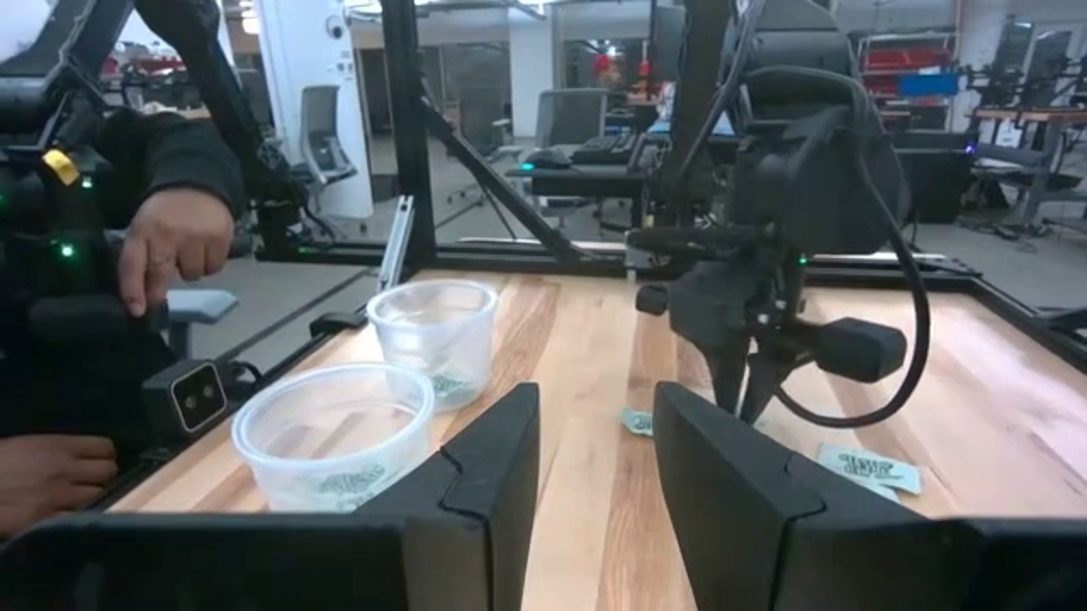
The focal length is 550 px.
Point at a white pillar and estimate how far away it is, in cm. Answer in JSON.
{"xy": [534, 34], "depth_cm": 384.2}
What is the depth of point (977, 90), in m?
3.620
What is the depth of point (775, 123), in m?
0.329
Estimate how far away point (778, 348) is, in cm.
36.9
